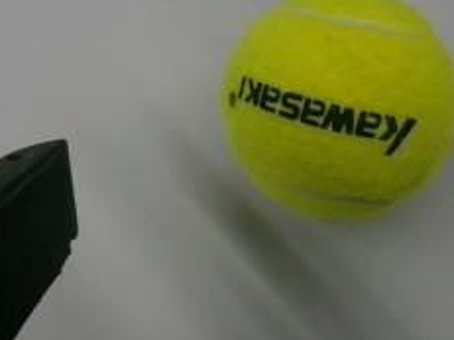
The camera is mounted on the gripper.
- the tennis ball at (339, 101) depth estimate: 96 mm
- the tennis ball at (339, 101) width across: 58 mm
